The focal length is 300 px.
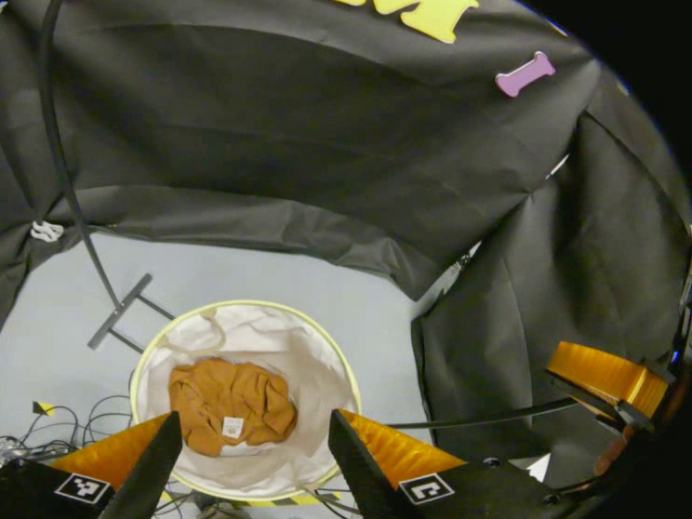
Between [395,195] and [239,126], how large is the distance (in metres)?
0.436

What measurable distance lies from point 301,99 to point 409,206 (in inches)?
17.06

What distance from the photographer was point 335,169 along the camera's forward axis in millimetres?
696

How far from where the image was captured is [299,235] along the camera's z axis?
927mm

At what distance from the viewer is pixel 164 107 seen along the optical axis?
0.472 m

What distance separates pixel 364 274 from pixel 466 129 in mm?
821

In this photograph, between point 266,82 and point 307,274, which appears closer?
point 266,82

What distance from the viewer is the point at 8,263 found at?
0.489 m

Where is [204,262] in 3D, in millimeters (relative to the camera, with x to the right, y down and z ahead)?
(-497, 6, 966)

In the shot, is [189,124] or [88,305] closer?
[189,124]

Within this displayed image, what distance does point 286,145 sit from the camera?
621 mm

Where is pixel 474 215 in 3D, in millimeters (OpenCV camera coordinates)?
(402, -157, 848)

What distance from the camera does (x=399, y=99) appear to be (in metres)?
0.531

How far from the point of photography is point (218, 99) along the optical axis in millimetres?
486

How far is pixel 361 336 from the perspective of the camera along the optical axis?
1.086 m

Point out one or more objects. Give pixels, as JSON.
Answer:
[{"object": "laundry hamper", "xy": [149, 360]}, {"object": "brown garment", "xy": [232, 405]}]

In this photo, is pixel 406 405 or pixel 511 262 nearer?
pixel 511 262

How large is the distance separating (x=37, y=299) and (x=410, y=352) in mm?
1432
